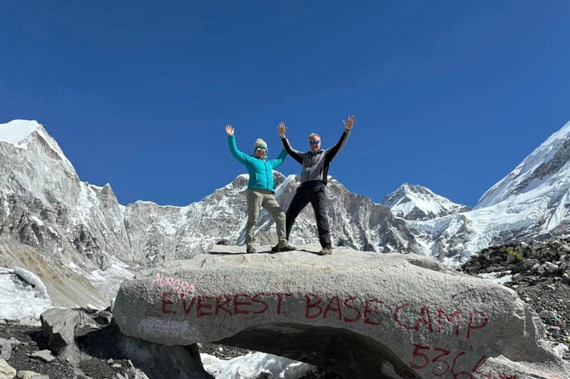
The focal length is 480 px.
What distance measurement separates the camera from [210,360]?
13203 mm

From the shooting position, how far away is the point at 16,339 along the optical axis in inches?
339

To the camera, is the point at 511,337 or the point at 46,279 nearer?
the point at 511,337

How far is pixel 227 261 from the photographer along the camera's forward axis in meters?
9.21

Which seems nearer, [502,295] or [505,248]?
[502,295]

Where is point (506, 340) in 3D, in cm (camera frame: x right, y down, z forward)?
(388, 264, 835)

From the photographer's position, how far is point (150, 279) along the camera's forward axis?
8.62 metres

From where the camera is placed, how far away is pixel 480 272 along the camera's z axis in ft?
61.5

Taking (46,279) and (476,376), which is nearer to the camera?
(476,376)

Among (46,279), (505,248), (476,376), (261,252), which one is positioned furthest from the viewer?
(46,279)

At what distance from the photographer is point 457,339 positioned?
27.1 ft

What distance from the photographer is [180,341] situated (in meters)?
8.51

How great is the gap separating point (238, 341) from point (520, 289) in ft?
31.4

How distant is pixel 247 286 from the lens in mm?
8484

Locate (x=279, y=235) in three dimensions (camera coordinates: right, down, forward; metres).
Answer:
(-0.13, 1.00, 10.34)

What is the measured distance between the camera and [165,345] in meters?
8.80

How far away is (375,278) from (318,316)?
4.00 ft

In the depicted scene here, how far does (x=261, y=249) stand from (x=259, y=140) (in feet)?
8.08

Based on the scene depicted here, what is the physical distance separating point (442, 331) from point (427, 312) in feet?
1.40

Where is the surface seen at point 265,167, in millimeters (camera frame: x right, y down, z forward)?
(-423, -478, 10273)

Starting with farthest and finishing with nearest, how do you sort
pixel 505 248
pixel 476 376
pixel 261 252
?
1. pixel 505 248
2. pixel 261 252
3. pixel 476 376

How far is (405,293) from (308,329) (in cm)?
209

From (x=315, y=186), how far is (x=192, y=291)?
11.0 feet
